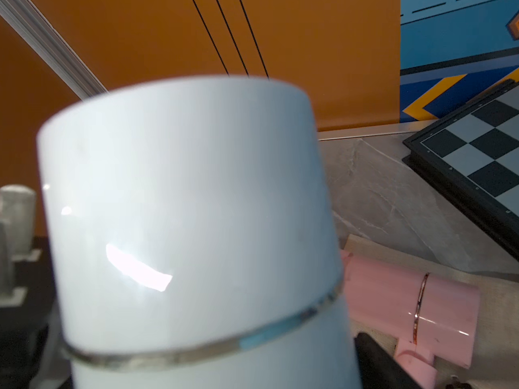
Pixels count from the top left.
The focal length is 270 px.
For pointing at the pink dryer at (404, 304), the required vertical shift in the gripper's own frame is down.
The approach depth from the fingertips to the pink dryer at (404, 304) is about 12.0 centimeters.
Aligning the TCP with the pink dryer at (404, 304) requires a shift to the right.
